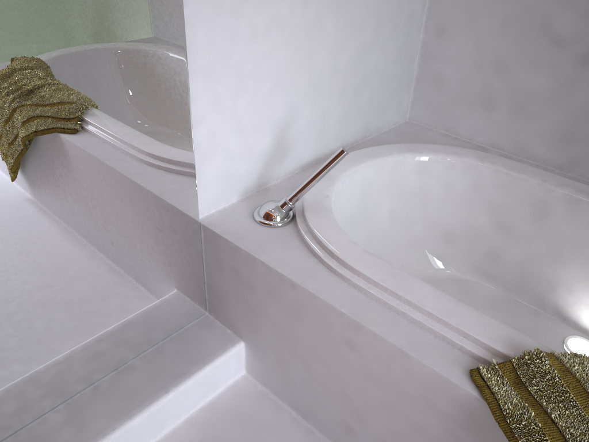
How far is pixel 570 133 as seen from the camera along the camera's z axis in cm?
163

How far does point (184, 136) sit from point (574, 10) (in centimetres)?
120

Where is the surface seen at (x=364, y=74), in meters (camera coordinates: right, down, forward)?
(0.23, -0.48, 1.68)

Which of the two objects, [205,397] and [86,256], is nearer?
[86,256]

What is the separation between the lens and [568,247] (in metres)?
1.57

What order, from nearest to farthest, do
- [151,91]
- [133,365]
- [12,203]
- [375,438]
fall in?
[12,203]
[151,91]
[375,438]
[133,365]

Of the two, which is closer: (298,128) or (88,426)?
(88,426)

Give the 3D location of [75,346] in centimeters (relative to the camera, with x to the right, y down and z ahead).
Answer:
(-52, 30, 120)

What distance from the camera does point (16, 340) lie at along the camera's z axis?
3.54 feet

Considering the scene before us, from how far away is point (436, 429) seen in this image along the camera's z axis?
1029 millimetres

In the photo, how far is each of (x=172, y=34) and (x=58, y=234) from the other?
48 centimetres

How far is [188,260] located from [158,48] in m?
0.56

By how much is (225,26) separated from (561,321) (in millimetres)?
1354

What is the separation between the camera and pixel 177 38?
3.53 ft

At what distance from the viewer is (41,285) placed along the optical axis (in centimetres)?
107

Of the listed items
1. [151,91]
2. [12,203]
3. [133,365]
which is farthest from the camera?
[133,365]

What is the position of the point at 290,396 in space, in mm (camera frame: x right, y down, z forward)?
(-10, 476, 1382)

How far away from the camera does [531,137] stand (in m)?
1.72

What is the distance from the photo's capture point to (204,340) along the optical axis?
1440 mm

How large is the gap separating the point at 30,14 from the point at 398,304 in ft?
2.89

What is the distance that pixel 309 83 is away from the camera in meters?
1.49

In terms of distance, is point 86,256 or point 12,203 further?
point 86,256

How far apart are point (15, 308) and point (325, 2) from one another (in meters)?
1.08
